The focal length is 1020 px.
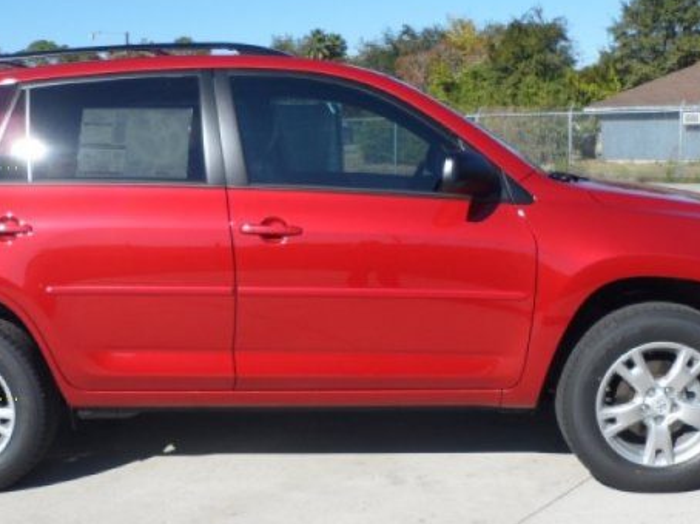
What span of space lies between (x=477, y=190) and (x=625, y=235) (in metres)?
0.63

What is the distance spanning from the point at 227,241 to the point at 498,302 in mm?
1139

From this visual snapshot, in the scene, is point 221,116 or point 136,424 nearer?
point 221,116

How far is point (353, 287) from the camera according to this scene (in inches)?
165

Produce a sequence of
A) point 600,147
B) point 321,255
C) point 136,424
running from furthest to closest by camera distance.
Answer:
point 600,147 → point 136,424 → point 321,255

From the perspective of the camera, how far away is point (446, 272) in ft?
13.8

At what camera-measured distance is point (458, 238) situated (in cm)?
420

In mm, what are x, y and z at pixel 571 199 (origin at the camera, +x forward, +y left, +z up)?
(4285, -912, 255)

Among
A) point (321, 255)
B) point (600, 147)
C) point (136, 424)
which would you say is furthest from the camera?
point (600, 147)

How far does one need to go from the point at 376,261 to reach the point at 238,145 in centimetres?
76

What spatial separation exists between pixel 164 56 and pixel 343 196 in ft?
3.56

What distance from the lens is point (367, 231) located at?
416 cm

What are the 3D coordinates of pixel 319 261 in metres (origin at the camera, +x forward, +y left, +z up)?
(4.17, 0.12, 0.00)

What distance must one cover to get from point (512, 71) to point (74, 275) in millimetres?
41957

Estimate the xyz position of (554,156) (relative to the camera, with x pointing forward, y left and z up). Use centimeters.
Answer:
(2878, -564, 291)

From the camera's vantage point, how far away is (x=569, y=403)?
4260 mm

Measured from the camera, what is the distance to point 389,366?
4274 millimetres

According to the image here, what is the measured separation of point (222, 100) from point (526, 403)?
182 cm

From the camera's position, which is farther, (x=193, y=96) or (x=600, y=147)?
(x=600, y=147)

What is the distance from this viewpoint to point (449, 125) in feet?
14.4

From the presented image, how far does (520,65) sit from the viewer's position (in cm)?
4467

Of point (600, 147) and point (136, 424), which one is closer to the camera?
point (136, 424)

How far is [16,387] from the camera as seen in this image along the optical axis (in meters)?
4.25
